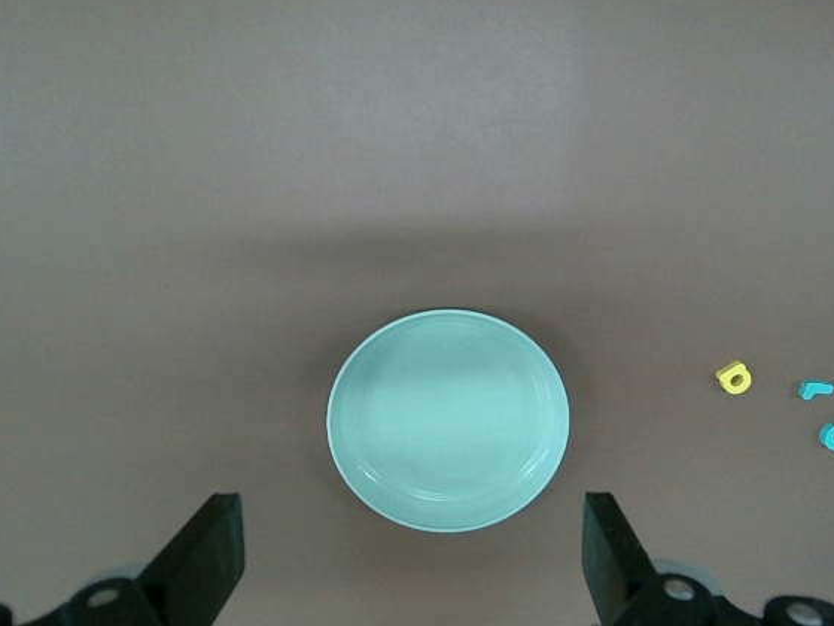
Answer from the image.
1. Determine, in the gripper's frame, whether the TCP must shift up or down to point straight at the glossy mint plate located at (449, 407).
Down.
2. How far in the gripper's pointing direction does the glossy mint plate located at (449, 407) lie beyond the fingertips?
Approximately 32.1 cm.
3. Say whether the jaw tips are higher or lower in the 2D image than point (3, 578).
Higher.
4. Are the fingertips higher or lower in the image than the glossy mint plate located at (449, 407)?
Lower.
